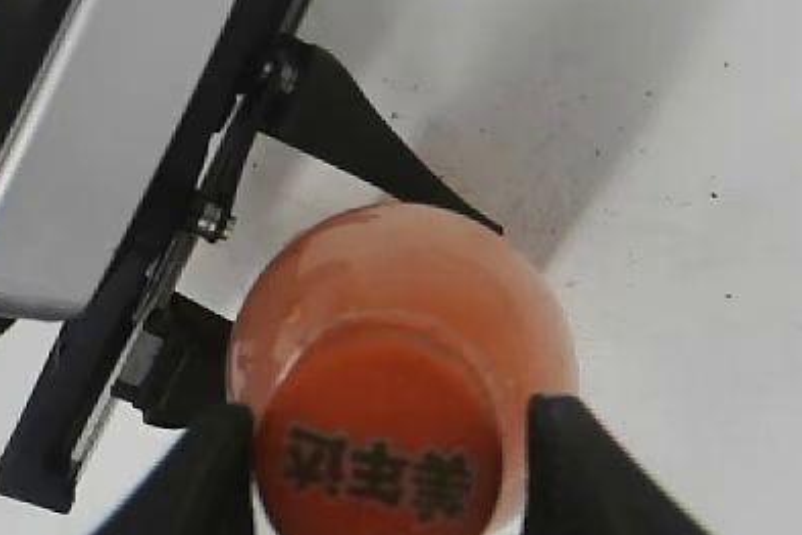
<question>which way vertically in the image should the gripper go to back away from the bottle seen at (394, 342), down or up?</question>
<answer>down</answer>
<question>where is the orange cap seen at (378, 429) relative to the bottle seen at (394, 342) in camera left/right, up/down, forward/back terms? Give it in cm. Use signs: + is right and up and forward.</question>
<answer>(-0.2, -1.0, -0.3)</answer>
